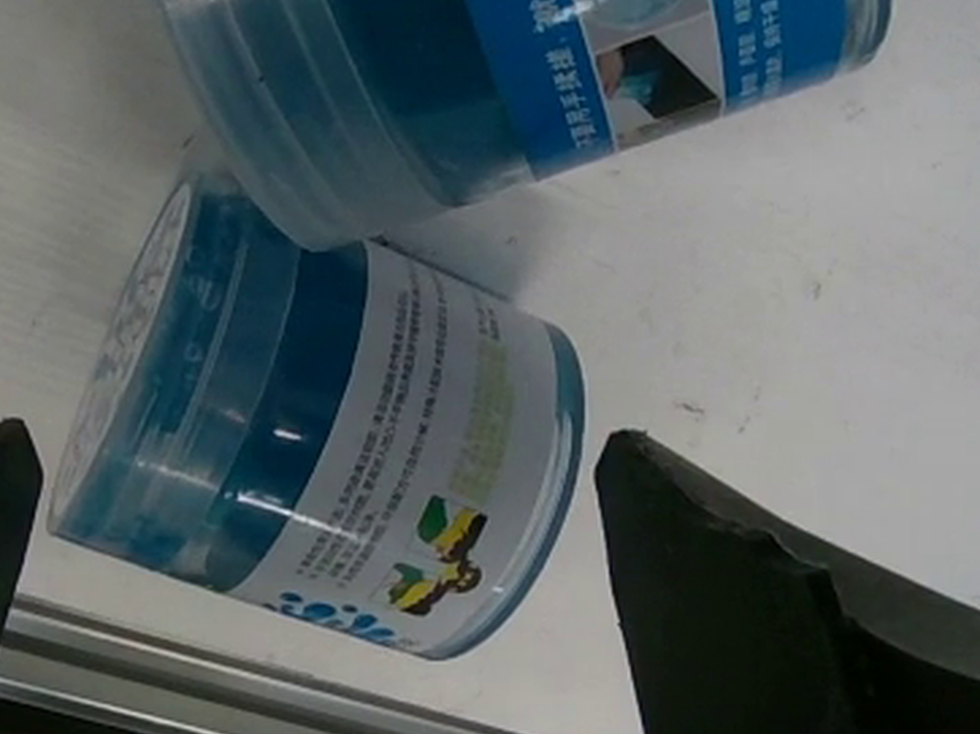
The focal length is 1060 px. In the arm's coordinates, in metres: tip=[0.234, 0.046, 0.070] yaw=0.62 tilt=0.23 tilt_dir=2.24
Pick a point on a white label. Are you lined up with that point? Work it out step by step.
White label: at (410, 529)
Spot straight below the gripper: (316, 445)
Offset right in the image ≈ 0.014 m
Offset up in the image ≈ -0.013 m
Image right, in the arm's axes = (cos(yaw), sin(yaw)) = (cos(0.62), sin(0.62)) = (0.814, 0.581)
Image up, in the arm's axes = (-sin(yaw), cos(yaw)) = (-0.581, 0.814)
Move = offset right · image right + offset up · image up = 0.014 · (0.814, 0.581) + (-0.013) · (-0.581, 0.814) = (0.019, -0.002) m
New position = tip + move = (0.234, 0.046) + (0.019, -0.002) = (0.253, 0.044) m
Length of the move = √(0.019² + (-0.002)²) = 0.019 m
Lined up (within 0.02 m)? 0.019 < 0.02, so yes
